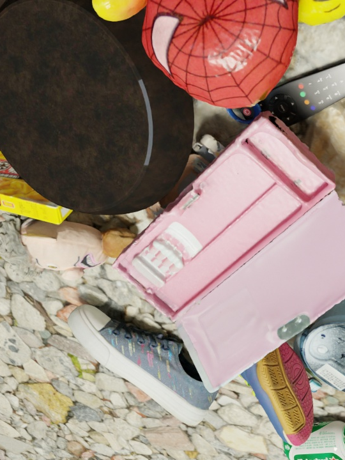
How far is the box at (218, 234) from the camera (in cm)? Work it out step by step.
Edges: (139, 286), (304, 146)
True size ≈ 22.3 cm
Size in the image = sqrt((304 - 139)^2 + (286 - 146)^2) = 216 px
Focal length ≈ 590 px
Depth = focal length * true size / size in the image = 590 * 22.3 / 216 = 60.9 cm
